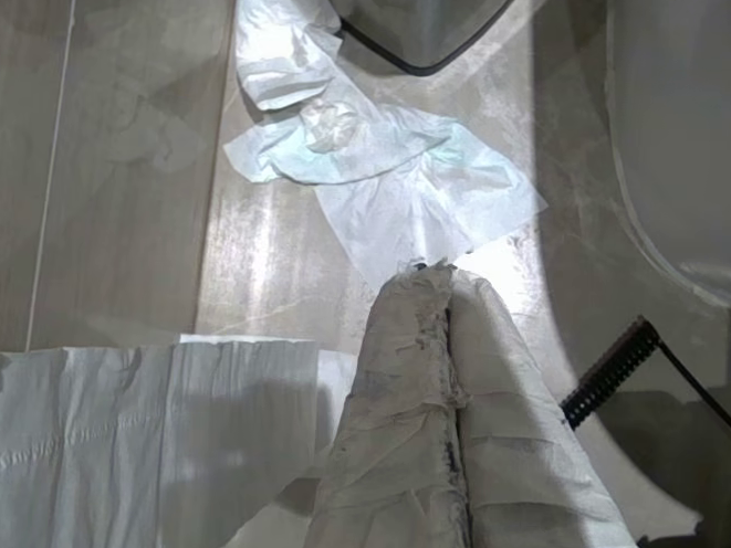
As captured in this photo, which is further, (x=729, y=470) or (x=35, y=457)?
(x=729, y=470)

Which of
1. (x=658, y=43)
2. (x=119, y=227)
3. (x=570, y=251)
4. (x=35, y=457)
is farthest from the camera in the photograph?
(x=570, y=251)

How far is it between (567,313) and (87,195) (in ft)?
1.278

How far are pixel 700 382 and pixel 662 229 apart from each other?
0.438 ft

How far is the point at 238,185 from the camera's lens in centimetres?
62.3

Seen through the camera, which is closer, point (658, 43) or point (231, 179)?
point (658, 43)

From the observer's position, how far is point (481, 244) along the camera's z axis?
609 millimetres

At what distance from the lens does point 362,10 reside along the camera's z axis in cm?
59.3

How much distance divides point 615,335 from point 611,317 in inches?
0.60

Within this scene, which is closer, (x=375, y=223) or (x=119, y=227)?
(x=119, y=227)

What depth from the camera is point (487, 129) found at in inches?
24.36

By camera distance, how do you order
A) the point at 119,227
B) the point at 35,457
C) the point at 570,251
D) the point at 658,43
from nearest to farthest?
the point at 35,457, the point at 119,227, the point at 658,43, the point at 570,251

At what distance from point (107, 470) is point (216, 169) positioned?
1.465ft

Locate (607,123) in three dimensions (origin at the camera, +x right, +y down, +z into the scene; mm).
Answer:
(204, -126, 618)

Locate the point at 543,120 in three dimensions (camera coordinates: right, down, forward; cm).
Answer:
(15.0, -12.8, 61.8)

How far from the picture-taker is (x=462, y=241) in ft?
1.995

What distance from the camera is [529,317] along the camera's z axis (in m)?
0.607

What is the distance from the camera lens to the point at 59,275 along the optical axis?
1.191 ft

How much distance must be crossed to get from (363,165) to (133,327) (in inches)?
9.46

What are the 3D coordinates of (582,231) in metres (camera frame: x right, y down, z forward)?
(0.182, -0.035, 0.610)

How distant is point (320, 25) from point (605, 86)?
0.795ft

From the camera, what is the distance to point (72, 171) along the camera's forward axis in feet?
1.198

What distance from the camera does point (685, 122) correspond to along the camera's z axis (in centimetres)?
51.5
